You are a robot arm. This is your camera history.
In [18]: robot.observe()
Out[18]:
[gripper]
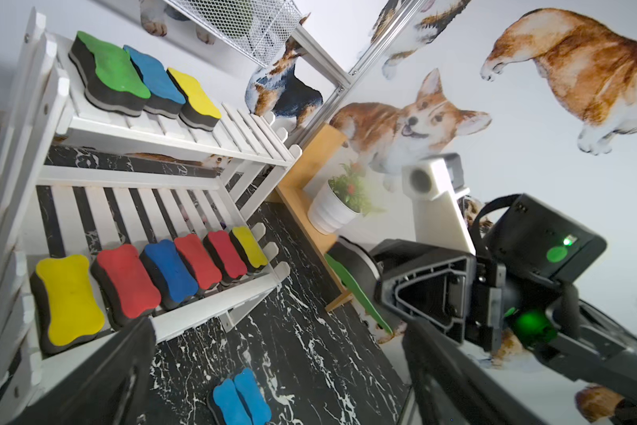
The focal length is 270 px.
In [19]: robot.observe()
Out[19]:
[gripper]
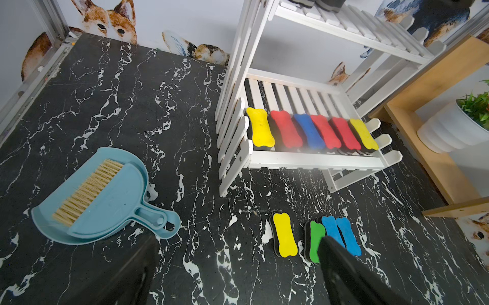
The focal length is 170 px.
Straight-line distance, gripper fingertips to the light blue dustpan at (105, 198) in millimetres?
About 279 millimetres
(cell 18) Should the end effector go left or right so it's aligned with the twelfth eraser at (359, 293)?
Right
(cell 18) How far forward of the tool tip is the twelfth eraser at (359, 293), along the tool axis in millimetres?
About 85 millimetres
